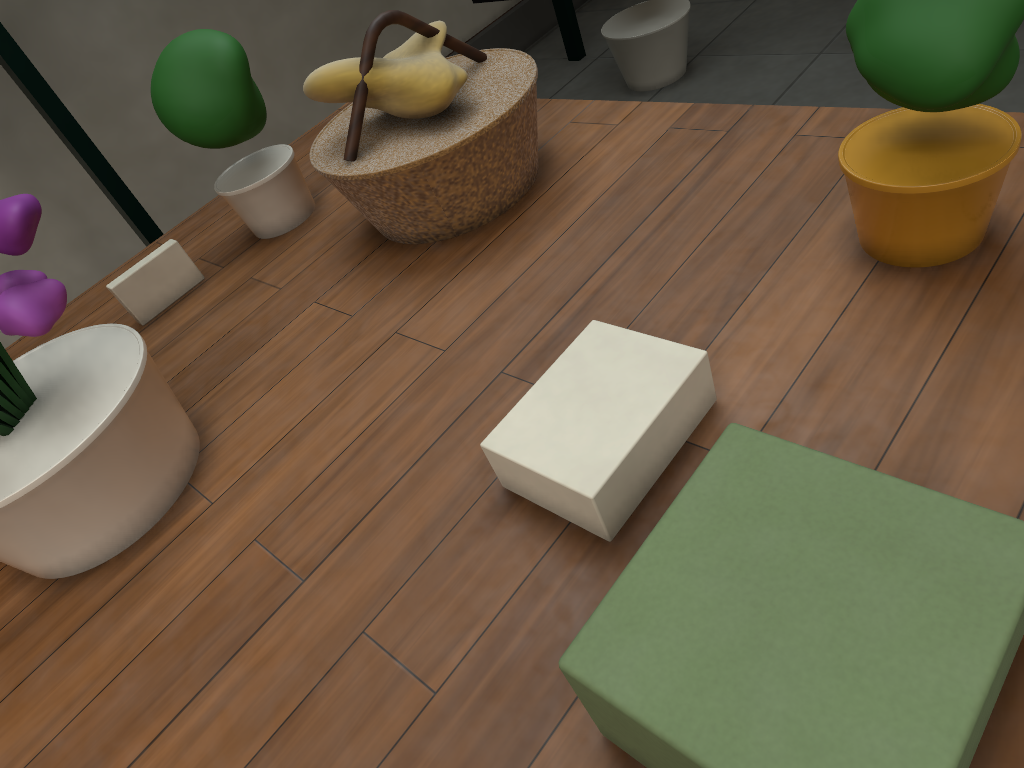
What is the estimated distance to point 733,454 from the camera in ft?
1.989

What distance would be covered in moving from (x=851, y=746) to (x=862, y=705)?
26 millimetres

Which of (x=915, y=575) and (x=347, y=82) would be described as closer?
(x=915, y=575)

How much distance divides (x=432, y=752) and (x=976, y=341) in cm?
69.9

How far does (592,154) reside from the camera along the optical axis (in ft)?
4.452

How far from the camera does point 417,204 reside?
4.041 feet

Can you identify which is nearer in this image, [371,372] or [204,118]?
[371,372]

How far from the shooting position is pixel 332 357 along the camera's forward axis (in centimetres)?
116.2

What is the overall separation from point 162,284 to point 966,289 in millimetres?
1392

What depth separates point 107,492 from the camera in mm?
934

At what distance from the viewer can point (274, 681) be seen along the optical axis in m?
0.766

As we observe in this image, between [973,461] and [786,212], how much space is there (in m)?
0.483

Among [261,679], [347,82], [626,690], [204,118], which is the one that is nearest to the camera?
[626,690]

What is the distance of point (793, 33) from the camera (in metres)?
3.293

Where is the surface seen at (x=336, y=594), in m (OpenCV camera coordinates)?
(-0.200, 0.239, 0.820)

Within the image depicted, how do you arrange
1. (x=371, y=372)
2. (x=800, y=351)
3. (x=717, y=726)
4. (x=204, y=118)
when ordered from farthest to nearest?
(x=204, y=118) > (x=371, y=372) > (x=800, y=351) > (x=717, y=726)

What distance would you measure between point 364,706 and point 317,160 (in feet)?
3.122

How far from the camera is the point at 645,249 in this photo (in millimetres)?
1091

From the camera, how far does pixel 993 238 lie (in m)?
0.875

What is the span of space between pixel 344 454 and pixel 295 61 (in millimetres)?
3000

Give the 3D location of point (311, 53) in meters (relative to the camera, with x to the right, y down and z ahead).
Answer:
(-0.955, -1.573, 3.435)

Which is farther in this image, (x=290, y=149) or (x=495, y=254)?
(x=290, y=149)

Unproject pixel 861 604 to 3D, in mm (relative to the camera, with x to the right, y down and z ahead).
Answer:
(236, 149, 487)
